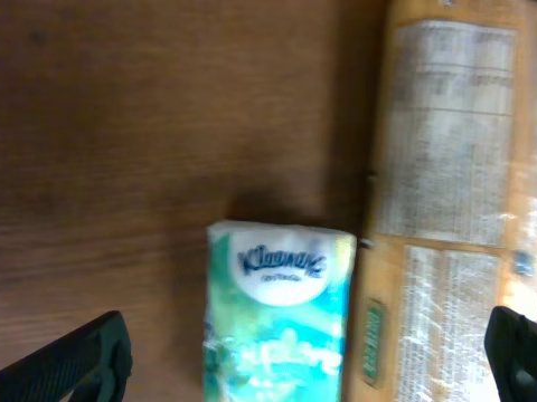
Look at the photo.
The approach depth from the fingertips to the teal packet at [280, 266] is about 2.8 centimeters.
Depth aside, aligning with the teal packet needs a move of 0.9 centimeters left and 0.0 centimeters up.
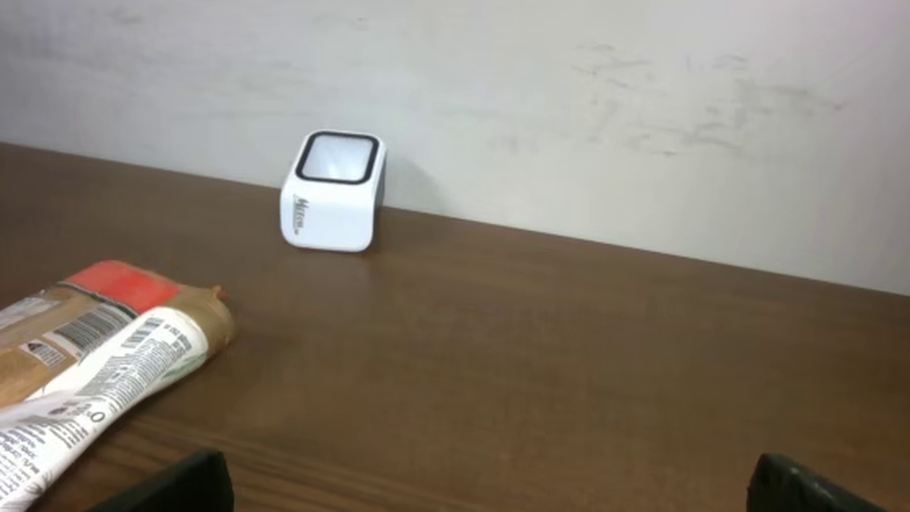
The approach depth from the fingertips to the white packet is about 12.8 centimeters.
